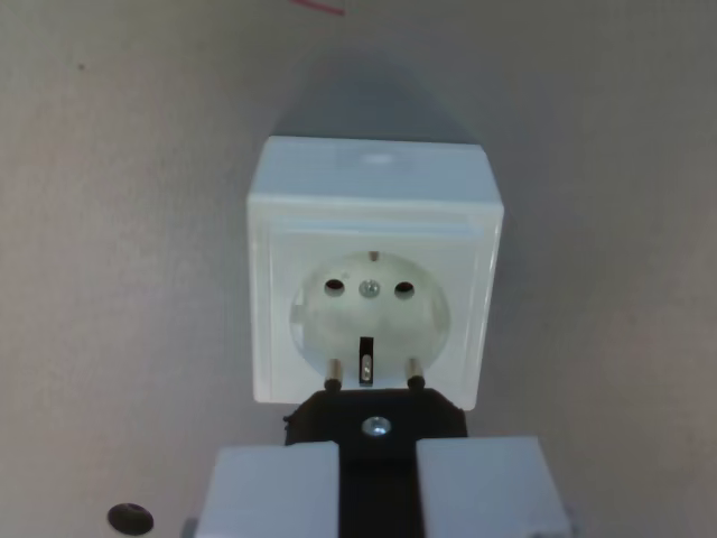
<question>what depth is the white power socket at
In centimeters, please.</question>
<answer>15.2 cm.</answer>
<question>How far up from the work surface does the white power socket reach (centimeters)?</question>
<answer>5.2 cm.</answer>
